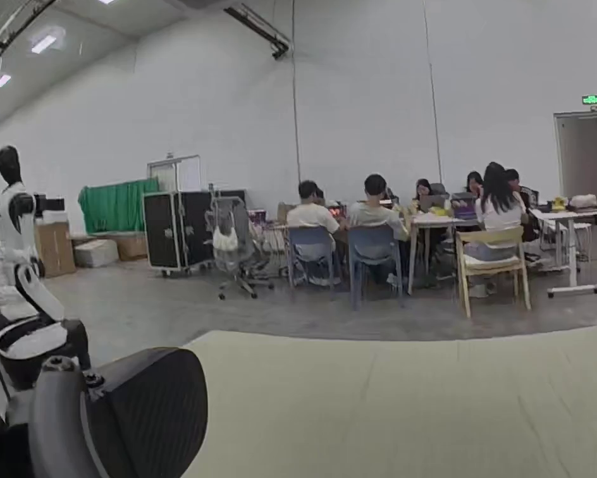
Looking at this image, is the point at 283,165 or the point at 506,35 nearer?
the point at 506,35

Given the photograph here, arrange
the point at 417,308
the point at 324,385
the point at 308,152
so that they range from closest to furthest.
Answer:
the point at 324,385 → the point at 417,308 → the point at 308,152

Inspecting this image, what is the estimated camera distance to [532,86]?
462.1cm

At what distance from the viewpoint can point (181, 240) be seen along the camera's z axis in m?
5.493

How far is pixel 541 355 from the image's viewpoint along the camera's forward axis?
3.202ft

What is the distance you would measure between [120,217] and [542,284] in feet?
28.791

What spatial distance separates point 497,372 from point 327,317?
2391 millimetres

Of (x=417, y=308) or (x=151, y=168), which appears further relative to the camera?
(x=151, y=168)

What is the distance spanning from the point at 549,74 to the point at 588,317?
4608 millimetres

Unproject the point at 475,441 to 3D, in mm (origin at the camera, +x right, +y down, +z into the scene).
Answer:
(372, 500, 704)

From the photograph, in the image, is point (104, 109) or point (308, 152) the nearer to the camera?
point (308, 152)

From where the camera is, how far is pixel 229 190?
24.218ft

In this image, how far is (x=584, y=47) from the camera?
405.3cm

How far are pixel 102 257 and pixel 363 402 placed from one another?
735.3cm

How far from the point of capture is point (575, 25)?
4043mm

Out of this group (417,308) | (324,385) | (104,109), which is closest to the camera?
(324,385)

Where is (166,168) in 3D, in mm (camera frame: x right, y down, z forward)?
(-3145, -1506, 8135)

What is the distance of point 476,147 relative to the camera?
5.208m

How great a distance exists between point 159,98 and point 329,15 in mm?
4508

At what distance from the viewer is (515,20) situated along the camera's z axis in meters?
4.524

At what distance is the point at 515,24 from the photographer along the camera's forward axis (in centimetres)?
453.1

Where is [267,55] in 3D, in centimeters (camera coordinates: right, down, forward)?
(-78.6, -357.6, 663.7)

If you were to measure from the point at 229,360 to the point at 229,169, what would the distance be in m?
6.300
